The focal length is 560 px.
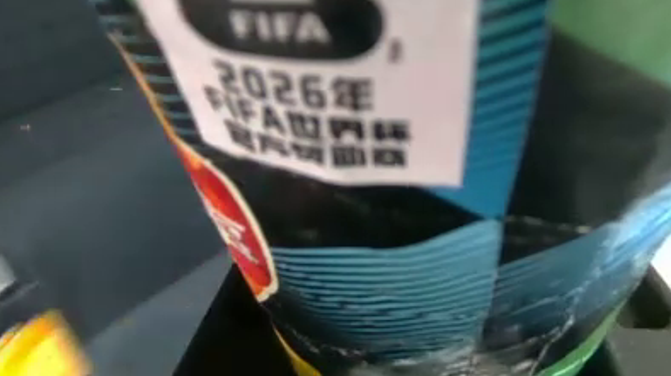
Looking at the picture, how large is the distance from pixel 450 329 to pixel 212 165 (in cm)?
3.1

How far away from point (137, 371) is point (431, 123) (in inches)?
14.39

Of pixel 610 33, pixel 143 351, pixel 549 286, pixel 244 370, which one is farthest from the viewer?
pixel 143 351

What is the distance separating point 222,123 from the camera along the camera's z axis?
4.7 cm

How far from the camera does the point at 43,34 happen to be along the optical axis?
415mm

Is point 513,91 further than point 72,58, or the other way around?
point 72,58

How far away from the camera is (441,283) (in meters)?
0.055

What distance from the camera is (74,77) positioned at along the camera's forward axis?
45.2 cm

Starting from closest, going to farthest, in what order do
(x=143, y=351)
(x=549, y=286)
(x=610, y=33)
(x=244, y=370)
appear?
1. (x=610, y=33)
2. (x=549, y=286)
3. (x=244, y=370)
4. (x=143, y=351)

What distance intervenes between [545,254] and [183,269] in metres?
0.386

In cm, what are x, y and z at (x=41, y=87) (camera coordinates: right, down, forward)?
(-21.7, -7.5, 43.8)

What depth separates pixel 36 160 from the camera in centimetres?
46.7

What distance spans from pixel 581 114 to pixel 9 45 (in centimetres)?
44.4

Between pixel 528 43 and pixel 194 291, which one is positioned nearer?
pixel 528 43

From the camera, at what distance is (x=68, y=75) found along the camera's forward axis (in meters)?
0.449

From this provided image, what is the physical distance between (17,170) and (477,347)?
1.558 ft

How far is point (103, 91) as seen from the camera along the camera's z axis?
1.566 ft

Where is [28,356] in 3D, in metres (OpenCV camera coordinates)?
(-0.157, 0.087, 0.305)

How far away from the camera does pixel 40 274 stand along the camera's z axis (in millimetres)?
401

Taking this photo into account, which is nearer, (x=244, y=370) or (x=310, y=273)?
(x=310, y=273)

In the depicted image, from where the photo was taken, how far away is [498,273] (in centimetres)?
5.4

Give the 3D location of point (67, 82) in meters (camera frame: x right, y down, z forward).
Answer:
(-0.204, -0.081, 0.450)

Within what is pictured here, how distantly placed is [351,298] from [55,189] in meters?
0.447
